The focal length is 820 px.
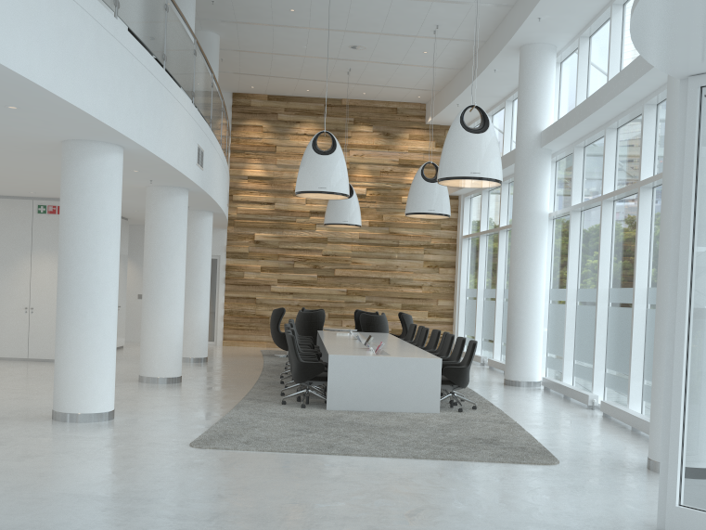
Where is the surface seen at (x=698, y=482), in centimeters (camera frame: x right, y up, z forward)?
(231, -145, 538)

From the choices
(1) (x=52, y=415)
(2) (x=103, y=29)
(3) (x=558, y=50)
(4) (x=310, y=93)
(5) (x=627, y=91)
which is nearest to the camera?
(2) (x=103, y=29)

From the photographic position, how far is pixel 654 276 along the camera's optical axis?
1058cm

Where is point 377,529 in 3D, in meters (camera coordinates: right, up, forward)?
(0.16, -1.75, 5.36)

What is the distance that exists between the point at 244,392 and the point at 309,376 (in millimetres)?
1853

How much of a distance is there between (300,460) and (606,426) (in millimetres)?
4672

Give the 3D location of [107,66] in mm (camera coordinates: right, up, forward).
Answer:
(-2386, 1921, 8188)

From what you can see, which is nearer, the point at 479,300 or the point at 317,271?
the point at 479,300

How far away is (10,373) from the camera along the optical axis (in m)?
13.5

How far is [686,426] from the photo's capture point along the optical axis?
18.0 feet

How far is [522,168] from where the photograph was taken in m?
14.8

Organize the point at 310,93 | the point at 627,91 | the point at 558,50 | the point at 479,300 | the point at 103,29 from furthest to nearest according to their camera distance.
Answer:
the point at 310,93, the point at 479,300, the point at 558,50, the point at 627,91, the point at 103,29

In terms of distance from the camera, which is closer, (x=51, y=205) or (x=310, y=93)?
(x=51, y=205)

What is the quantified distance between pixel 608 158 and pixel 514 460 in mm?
6276

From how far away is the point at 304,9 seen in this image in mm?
15411

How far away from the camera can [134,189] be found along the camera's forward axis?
13771 millimetres

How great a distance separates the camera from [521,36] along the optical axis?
47.7ft

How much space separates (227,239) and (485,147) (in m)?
12.4

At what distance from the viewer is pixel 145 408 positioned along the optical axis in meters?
10.3

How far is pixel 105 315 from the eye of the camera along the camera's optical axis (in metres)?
9.22

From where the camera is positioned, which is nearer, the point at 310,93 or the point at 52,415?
the point at 52,415

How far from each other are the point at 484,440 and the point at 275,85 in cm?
1430

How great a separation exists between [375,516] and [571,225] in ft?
30.8
